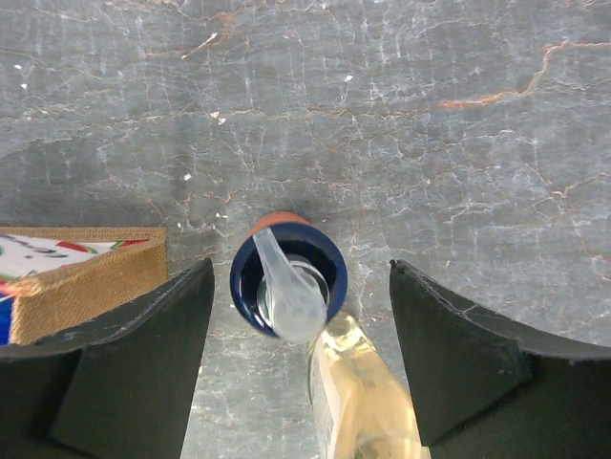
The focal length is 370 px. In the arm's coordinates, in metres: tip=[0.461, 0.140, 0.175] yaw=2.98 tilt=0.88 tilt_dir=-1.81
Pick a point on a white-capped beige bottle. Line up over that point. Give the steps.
White-capped beige bottle: pixel (364, 408)
Going straight down, the gripper lands at: (300, 272)
Gap right in the picture ≈ 0.033 m
Gap up in the picture ≈ -0.070 m
Picture right, in the arm's axes = (cos(yaw), sin(yaw)) = (cos(2.98), sin(2.98)) = (-0.987, 0.161)
Picture up, in the arm's axes = (-sin(yaw), cos(yaw)) = (-0.161, -0.987)
Move = gap right × picture right + gap up × picture up = 0.033 × (-0.987, 0.161) + (-0.070) × (-0.161, -0.987) = (-0.021, 0.074) m
Goal = tip + move = (0.461, 0.140) + (-0.021, 0.074) = (0.440, 0.214) m
Distance to move = √((-0.021)² + 0.074²) = 0.077 m
Lined up before moving (within 0.02 m)? 0.077 ≥ 0.02, so no
